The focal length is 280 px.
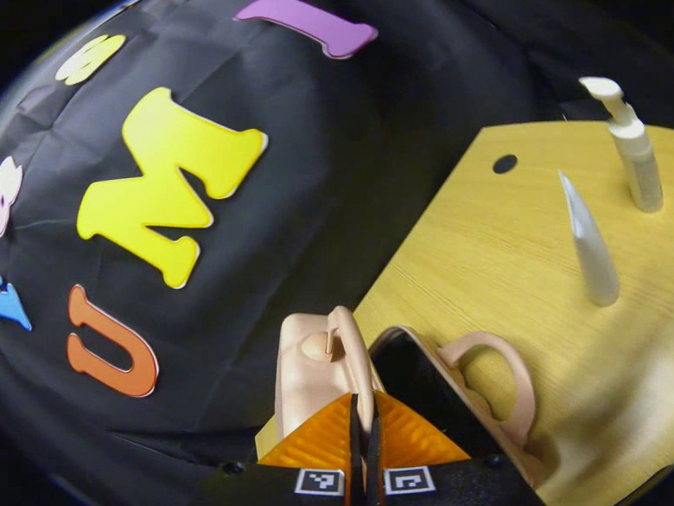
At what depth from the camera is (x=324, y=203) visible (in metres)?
0.480

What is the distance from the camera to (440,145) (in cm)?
50.3

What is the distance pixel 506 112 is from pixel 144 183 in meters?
0.793

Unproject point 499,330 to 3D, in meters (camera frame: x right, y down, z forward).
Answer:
(0.191, 0.102, 0.270)

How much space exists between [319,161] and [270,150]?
0.087 m

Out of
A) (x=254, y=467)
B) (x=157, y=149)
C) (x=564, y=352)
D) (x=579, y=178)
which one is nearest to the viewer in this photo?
(x=254, y=467)

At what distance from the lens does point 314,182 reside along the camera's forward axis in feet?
1.514

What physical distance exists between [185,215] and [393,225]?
0.386 meters

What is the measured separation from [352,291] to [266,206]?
0.252 metres

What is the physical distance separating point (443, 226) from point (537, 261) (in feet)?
0.704

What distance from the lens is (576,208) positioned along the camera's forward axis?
0.118m

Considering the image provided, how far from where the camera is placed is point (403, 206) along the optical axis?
52.6 centimetres

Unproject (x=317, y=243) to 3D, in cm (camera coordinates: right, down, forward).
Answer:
(-3.6, -2.0, 49.9)

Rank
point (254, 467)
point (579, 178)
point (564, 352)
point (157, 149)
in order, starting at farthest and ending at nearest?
point (157, 149)
point (579, 178)
point (564, 352)
point (254, 467)

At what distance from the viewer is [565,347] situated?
188mm

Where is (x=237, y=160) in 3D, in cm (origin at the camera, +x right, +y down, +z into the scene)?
(-16.4, -17.2, 40.3)

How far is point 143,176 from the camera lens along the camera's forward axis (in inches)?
14.39

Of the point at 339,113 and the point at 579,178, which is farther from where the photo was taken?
the point at 339,113

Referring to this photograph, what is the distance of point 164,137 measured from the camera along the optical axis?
0.357 metres

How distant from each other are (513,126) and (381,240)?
41.1 centimetres

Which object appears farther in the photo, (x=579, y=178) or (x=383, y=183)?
(x=383, y=183)

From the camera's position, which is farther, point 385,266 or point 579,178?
point 385,266

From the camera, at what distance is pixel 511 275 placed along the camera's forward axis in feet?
0.993
